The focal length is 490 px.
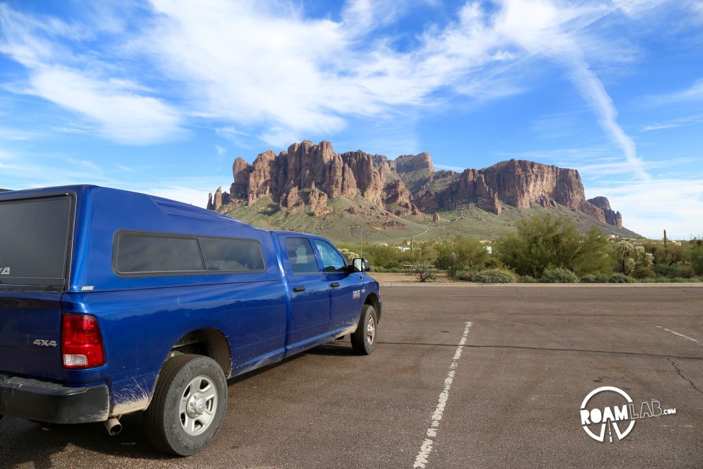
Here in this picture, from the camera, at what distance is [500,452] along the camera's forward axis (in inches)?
156

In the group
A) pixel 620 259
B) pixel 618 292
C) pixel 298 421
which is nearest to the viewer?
pixel 298 421

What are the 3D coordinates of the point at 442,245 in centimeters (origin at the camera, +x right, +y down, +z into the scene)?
(675, 82, 3638)

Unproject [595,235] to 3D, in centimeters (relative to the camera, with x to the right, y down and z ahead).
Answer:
(1371, 8, 2752)

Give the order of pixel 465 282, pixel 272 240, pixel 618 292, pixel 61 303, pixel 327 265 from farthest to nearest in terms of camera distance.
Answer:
pixel 465 282
pixel 618 292
pixel 327 265
pixel 272 240
pixel 61 303

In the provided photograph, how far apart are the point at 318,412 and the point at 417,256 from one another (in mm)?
31149

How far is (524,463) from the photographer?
3.77 metres

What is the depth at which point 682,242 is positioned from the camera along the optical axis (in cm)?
3659

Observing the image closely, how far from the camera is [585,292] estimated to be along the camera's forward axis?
19.0 metres

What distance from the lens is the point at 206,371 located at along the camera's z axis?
404 centimetres

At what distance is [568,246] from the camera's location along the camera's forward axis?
27.2 m

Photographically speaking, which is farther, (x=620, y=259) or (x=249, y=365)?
(x=620, y=259)

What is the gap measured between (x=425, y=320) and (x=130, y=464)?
27.5 feet

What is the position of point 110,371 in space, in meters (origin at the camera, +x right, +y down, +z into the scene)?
(-1.65, 0.94, 3.37)

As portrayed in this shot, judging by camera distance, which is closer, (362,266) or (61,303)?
(61,303)

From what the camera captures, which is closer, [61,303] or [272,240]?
[61,303]

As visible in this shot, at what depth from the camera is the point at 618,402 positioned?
17.3 ft

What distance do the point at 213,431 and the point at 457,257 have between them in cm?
2953

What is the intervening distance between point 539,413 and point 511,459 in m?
1.25

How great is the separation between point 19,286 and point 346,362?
4.54m

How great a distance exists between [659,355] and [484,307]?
6378 mm

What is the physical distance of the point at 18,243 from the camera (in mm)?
3717

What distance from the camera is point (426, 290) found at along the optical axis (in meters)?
20.4
